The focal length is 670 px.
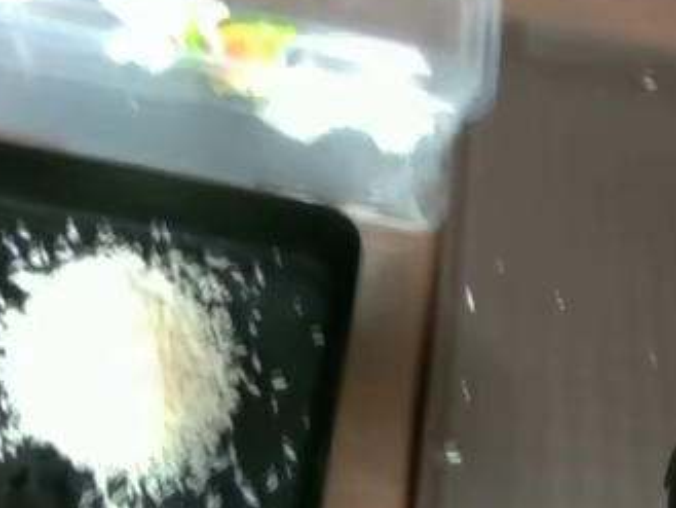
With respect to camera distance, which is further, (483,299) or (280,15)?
(280,15)

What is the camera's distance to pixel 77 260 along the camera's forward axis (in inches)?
13.73

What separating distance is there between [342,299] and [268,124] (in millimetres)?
98

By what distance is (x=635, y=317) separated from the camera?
37.3cm

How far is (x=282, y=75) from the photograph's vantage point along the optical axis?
29.3cm

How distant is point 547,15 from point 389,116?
0.256 meters

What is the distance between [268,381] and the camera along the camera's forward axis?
0.330 meters

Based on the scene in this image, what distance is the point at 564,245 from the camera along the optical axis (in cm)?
39.0

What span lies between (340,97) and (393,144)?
0.044 meters

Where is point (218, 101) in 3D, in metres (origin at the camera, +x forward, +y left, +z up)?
(0.318, 0.056, 0.072)

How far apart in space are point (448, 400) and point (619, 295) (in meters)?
0.124

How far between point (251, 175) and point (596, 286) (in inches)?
8.18

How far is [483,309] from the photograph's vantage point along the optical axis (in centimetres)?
36.3

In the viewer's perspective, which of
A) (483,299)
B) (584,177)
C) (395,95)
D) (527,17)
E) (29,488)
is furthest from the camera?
(527,17)

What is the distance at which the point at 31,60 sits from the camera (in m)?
0.312

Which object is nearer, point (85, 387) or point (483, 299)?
point (85, 387)

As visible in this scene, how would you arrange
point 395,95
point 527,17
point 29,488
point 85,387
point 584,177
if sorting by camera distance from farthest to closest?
point 527,17
point 584,177
point 85,387
point 395,95
point 29,488

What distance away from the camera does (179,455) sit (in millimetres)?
309

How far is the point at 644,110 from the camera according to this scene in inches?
17.80

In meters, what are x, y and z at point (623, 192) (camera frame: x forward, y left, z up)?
(0.415, -0.182, 0.039)

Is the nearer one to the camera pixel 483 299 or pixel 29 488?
pixel 29 488

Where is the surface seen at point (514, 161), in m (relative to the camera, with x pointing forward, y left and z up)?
(0.415, -0.112, 0.058)
